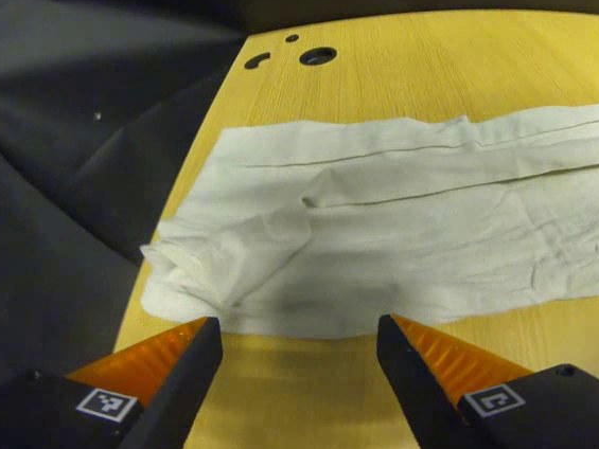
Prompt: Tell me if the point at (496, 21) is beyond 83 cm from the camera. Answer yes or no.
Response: No.

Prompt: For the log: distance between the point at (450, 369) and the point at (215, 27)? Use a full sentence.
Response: From the point at (450, 369) to the point at (215, 27) it is 65.2 cm.

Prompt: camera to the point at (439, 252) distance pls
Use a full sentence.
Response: From where the picture was taken, the point at (439, 252) is about 21.8 cm away.

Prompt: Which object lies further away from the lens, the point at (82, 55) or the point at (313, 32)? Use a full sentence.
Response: Of the pair the point at (82, 55) and the point at (313, 32), the one farther out is the point at (313, 32).

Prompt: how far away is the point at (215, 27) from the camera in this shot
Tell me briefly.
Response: The point at (215, 27) sits 50.8 cm from the camera.

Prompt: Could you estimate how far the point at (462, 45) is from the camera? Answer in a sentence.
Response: The distance from the camera to the point at (462, 45) comes out to 39.1 cm.

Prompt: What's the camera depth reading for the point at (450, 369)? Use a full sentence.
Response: By my estimate, the point at (450, 369) is 9.8 cm from the camera.

